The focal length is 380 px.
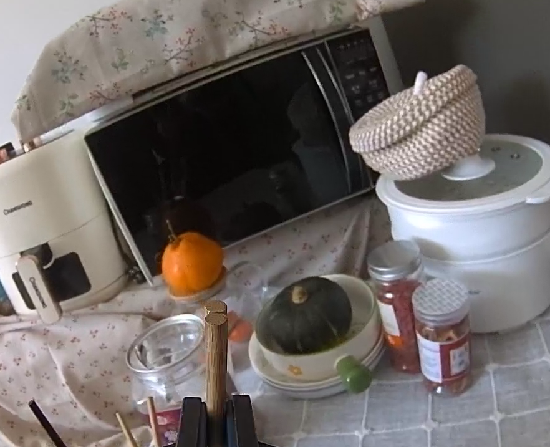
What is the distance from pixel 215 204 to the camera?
2.262 ft

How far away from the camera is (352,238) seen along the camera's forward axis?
79.3 cm

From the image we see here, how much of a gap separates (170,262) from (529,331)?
463 millimetres

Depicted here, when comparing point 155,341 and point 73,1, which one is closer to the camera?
point 155,341

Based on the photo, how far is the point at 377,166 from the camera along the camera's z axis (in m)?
0.559

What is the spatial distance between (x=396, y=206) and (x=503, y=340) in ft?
0.692

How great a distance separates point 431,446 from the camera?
41.0 cm

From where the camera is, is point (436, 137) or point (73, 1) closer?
point (436, 137)

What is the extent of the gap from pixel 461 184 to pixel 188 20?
0.404m

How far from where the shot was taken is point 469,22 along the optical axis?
0.678 metres

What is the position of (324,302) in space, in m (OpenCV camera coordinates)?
(0.058, 0.090, 0.528)

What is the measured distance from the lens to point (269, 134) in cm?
67.5

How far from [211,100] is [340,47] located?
0.683 ft

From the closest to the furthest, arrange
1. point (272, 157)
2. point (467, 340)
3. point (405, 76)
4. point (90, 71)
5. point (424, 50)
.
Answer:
point (467, 340) < point (90, 71) < point (272, 157) < point (424, 50) < point (405, 76)

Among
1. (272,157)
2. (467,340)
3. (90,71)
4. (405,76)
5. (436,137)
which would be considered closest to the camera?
(467,340)

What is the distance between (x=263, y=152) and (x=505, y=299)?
395 millimetres

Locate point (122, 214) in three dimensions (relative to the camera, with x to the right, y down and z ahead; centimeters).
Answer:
(-22.3, -1.6, 65.4)

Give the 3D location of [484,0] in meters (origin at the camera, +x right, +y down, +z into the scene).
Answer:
(0.337, -0.357, 0.612)

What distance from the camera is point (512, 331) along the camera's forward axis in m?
0.509

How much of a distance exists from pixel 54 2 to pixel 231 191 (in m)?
0.595

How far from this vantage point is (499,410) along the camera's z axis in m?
0.414

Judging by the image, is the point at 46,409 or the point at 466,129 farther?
the point at 46,409

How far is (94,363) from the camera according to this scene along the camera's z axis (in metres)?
0.700
